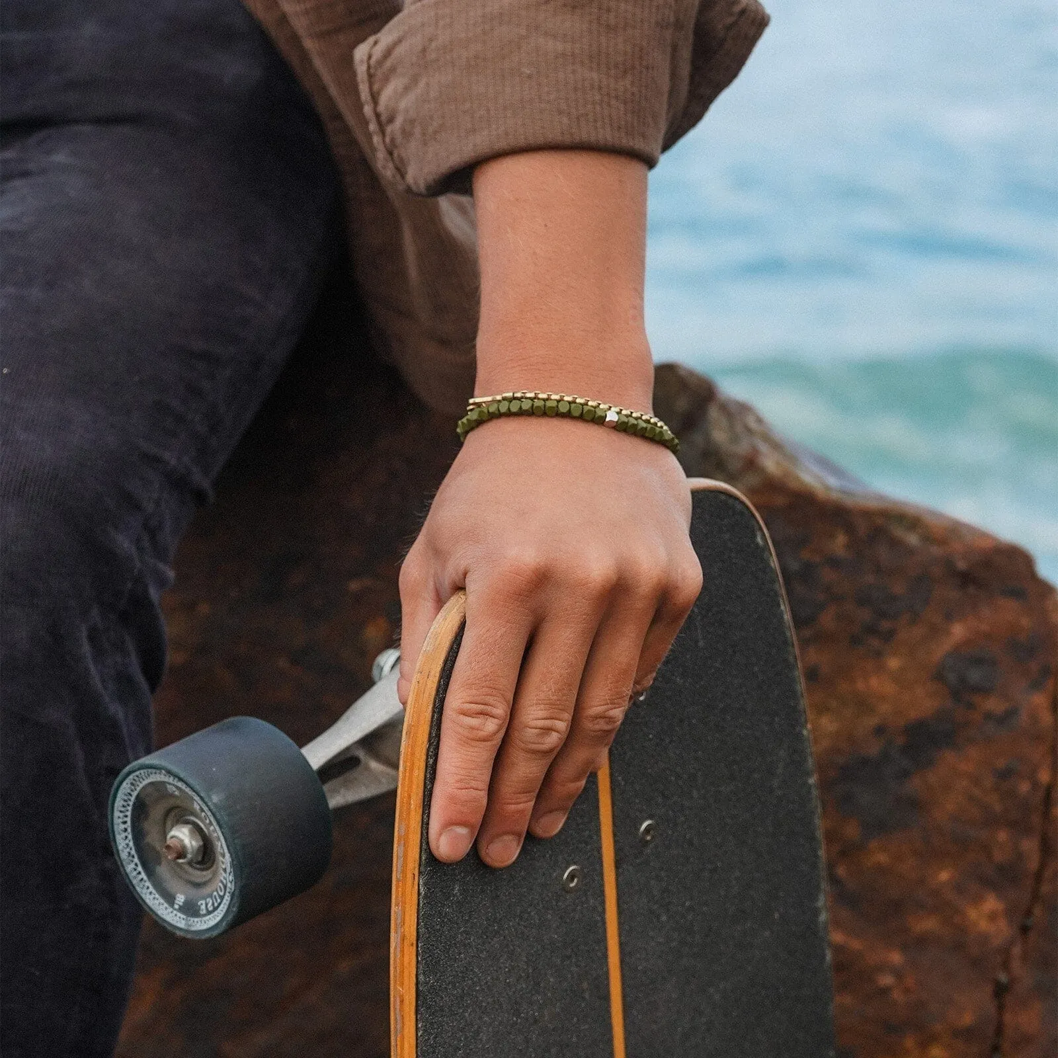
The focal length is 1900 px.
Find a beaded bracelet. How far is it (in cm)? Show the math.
Location: (566, 410)
Edges: (469, 405), (674, 434)
Apparent span = sqrt((674 - 469)**2 + (434 - 405)**2) = 207 px
Actual span ~ 6.8 cm
Distance = focal length * actual span / apparent span = 1900 * 6.8 / 207 = 62.4 cm
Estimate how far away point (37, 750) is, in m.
0.631
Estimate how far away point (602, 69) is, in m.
0.636
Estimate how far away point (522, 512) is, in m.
0.588
